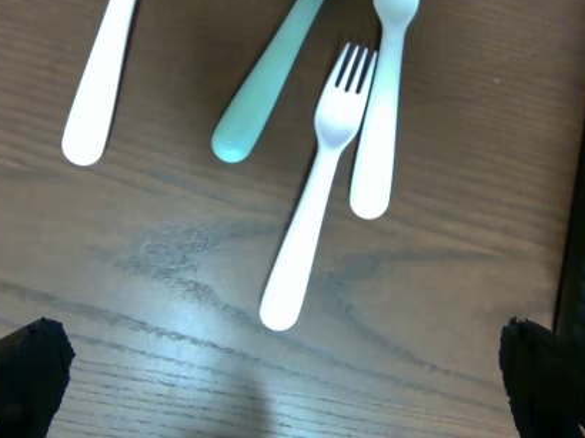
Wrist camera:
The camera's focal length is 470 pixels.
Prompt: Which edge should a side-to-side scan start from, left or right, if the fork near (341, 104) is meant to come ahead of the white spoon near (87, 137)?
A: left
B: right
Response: B

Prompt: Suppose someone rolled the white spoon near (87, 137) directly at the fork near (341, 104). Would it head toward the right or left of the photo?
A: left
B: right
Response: B

